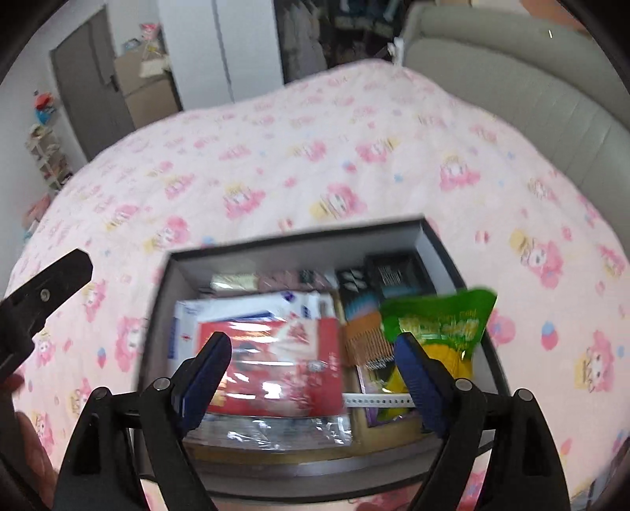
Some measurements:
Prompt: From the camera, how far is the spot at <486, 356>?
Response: 0.152 m

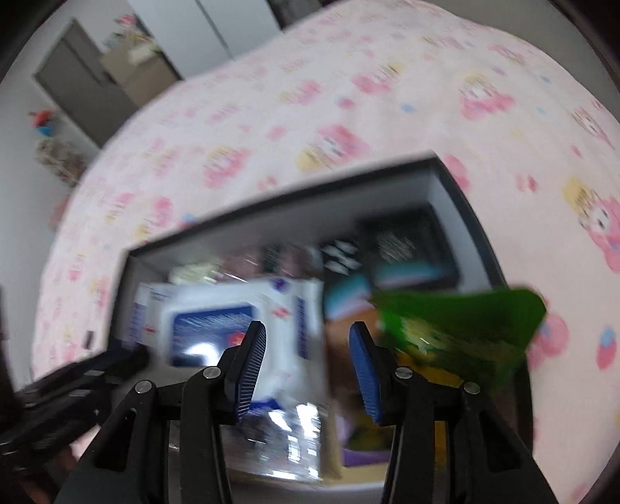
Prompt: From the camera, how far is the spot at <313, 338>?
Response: 0.162 m

